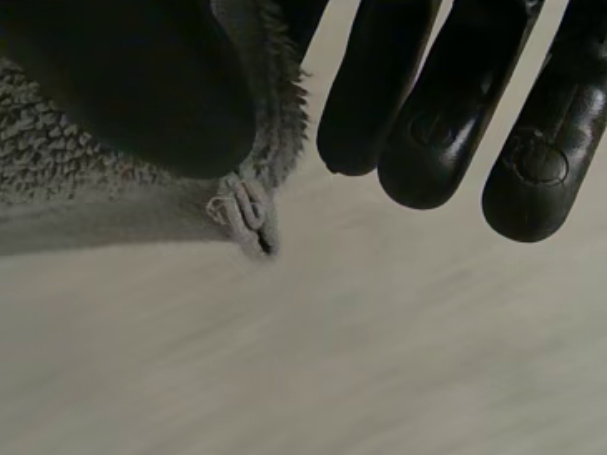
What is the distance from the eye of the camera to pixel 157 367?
552mm

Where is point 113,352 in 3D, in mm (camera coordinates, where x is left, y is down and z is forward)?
(157, 104, 549)

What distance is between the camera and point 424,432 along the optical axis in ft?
1.810

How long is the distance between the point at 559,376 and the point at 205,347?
0.303m

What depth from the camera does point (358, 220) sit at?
0.556 metres

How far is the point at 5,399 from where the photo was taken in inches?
21.51

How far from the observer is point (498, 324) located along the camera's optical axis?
0.552 metres

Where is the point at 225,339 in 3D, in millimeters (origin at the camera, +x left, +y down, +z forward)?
(65, 94, 554)

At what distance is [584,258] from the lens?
0.554 metres

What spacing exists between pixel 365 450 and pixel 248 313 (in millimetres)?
152

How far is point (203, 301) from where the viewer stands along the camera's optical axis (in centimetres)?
55.2

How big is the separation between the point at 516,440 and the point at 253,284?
0.262 metres

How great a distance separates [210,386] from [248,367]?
35 millimetres

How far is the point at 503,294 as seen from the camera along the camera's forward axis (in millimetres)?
551

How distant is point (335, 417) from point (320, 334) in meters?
0.073

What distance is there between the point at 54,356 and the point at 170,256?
126 mm

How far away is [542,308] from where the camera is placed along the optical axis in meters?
0.553

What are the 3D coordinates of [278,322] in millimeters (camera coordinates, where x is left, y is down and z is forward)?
(21, 81, 556)
